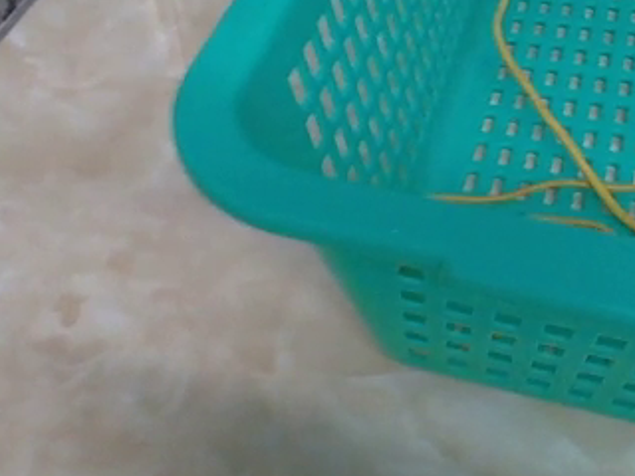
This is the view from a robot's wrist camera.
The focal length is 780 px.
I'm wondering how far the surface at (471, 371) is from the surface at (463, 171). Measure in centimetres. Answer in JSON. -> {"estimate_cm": 8.6}
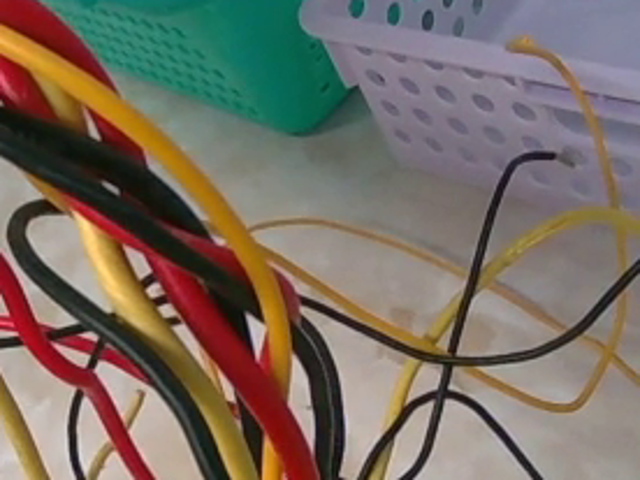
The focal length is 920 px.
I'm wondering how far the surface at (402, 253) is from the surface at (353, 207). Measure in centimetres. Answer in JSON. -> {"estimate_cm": 3.5}
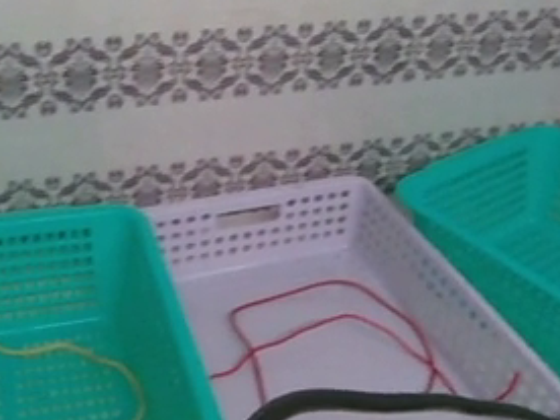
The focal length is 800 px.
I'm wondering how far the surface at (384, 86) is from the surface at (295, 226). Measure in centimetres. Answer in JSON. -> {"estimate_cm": 16.6}
